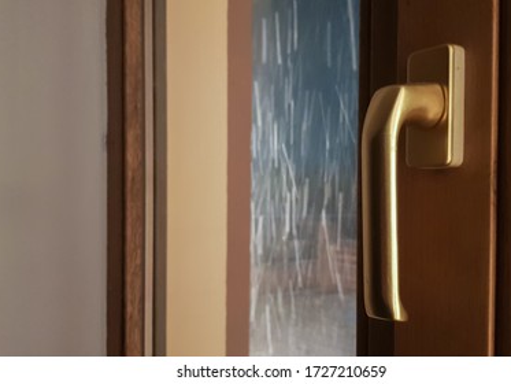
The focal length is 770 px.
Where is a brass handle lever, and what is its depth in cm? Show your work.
Pixel: (424, 150)
Edge pixels: (369, 314), (437, 48)
Size in pixels = sqrt((437 - 369)^2 + (314 - 48)^2) = 275 px
Real size: about 14.5 cm
Depth = focal length * real size / size in pixels = 770 * 14.5 / 275 = 40.6 cm
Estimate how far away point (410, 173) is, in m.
0.44
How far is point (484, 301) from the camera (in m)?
0.40
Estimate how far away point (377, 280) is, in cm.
40.5
